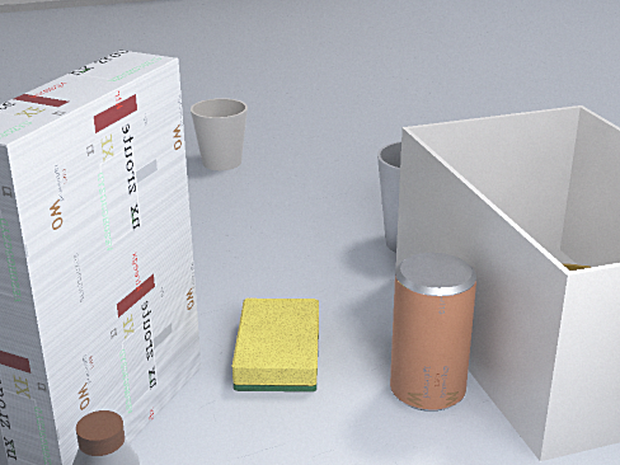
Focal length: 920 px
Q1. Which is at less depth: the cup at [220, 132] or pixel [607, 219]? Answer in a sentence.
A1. In this photo, of the cup at [220, 132] and pixel [607, 219], the one closer to the camera is pixel [607, 219].

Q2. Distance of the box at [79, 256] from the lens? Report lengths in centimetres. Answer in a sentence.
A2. The box at [79, 256] lies at roughly 63.2 cm from the camera.

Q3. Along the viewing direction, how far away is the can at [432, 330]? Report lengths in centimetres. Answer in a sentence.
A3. The photo places the can at [432, 330] at a depth of 73.5 cm.

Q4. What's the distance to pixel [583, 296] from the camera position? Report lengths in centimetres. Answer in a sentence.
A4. Along the camera's viewing axis, pixel [583, 296] is 65.6 cm out.

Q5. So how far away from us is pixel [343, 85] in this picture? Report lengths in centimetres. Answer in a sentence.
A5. By my estimate, pixel [343, 85] is 153.2 cm from the camera.

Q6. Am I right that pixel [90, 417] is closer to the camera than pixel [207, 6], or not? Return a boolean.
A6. true

